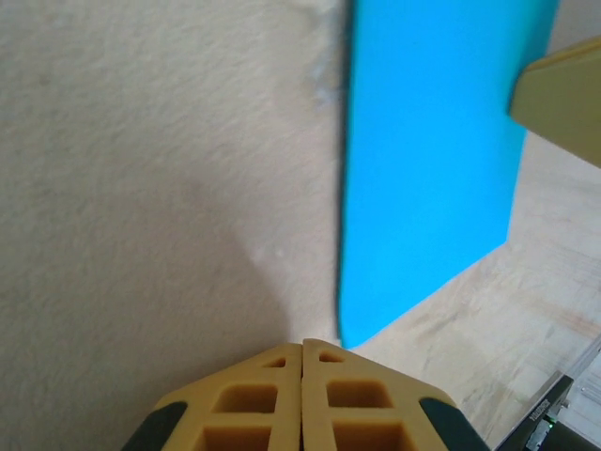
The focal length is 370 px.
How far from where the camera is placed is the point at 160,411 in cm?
6.2

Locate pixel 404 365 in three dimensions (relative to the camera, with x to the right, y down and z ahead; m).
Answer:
(0.043, 0.057, 0.146)

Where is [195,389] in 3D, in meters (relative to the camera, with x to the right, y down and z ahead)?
(-0.019, 0.031, 0.068)

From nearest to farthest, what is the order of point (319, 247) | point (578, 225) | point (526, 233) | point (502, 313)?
1. point (319, 247)
2. point (526, 233)
3. point (502, 313)
4. point (578, 225)

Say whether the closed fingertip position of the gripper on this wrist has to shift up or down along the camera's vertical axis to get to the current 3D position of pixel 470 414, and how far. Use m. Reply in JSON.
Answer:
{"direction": "down", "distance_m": 0.092}

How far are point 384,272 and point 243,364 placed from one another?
0.052 m

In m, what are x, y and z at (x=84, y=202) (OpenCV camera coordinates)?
(-0.032, -0.003, 0.054)

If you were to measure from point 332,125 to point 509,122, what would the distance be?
8.4cm

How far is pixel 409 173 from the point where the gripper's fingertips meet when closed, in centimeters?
5.7

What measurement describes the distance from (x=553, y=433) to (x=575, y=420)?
1.250 feet

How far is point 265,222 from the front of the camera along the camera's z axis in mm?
77

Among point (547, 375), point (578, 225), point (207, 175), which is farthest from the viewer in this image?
point (547, 375)

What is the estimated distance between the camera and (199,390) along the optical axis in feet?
0.223

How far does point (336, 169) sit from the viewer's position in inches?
3.32

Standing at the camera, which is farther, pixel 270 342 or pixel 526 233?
pixel 526 233

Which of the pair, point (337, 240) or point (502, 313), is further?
point (502, 313)

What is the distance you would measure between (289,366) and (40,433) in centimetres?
4.5

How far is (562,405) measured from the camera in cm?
45.8

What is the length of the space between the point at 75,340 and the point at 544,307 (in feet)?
0.965

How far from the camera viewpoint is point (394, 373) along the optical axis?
73 mm

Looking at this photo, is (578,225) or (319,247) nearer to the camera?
(319,247)

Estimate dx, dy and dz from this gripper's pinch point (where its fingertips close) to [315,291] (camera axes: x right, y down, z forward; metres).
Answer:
(0.004, -0.016, 0.001)

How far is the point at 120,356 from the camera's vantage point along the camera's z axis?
6.7 centimetres

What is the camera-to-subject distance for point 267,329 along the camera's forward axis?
0.089 meters

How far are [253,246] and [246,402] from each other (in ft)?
0.103

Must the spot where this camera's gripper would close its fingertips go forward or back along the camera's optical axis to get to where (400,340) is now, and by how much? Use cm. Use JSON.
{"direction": "forward", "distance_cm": 4.2}

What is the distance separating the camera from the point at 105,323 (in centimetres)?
6.3
